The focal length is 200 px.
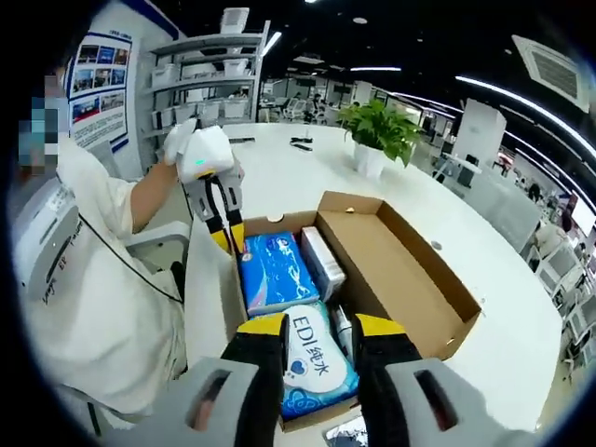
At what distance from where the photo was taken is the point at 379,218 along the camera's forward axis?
405 millimetres

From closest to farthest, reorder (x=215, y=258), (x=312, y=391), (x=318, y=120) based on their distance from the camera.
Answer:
1. (x=312, y=391)
2. (x=215, y=258)
3. (x=318, y=120)

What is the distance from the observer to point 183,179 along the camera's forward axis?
188 mm

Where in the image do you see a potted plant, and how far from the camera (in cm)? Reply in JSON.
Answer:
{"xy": [377, 130], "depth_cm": 64.1}

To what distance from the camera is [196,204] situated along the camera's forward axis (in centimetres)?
24.0

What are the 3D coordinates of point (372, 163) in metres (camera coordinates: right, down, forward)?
(0.236, -0.260, 0.750)

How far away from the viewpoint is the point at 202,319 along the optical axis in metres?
0.239

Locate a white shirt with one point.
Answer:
(88, 279)

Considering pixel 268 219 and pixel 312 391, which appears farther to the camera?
pixel 268 219

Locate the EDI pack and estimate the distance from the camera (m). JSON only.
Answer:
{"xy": [312, 358], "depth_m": 0.172}

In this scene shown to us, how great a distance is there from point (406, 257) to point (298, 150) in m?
0.775

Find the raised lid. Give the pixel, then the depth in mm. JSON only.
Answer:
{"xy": [399, 270], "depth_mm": 280}

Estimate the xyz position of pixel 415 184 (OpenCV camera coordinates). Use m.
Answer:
(0.486, -0.201, 0.835)

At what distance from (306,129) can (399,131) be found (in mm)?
976

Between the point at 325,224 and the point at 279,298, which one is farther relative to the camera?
the point at 325,224

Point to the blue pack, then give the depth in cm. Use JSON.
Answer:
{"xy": [275, 270], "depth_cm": 26.6}

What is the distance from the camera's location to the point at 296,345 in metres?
0.183

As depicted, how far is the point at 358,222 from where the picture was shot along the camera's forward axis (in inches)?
14.18

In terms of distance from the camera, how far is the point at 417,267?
304 millimetres

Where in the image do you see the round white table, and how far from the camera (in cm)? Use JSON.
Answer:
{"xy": [289, 177], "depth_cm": 65.0}

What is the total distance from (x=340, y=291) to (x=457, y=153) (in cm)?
588.5

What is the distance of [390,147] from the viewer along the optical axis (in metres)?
0.663

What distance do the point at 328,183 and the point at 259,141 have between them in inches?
22.96
